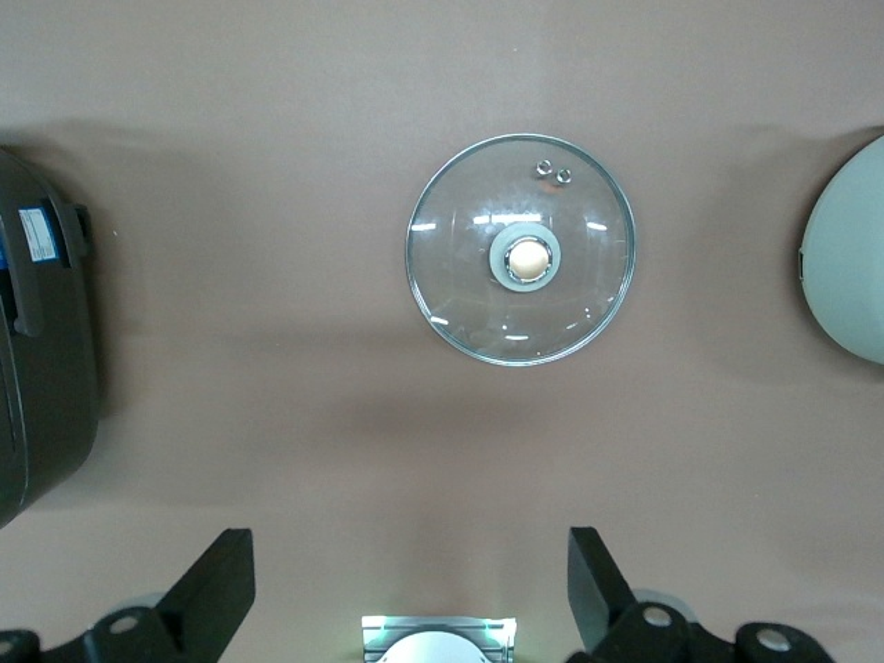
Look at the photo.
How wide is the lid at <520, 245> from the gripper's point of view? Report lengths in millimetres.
236
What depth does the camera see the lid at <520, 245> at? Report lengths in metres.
0.522
